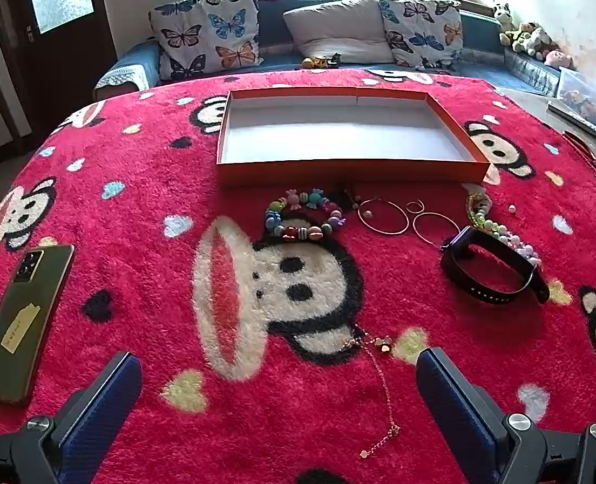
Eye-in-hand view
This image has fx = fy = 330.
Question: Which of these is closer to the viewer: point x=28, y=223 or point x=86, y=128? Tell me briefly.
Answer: Point x=28, y=223 is nearer the lens.

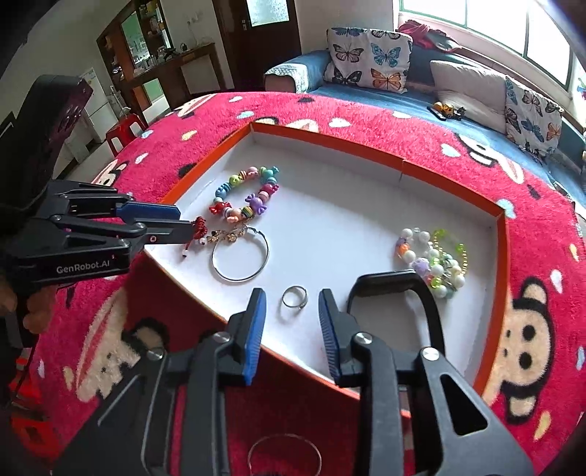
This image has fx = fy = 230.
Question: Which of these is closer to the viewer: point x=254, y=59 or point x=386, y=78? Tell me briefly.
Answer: Point x=386, y=78 is nearer the lens.

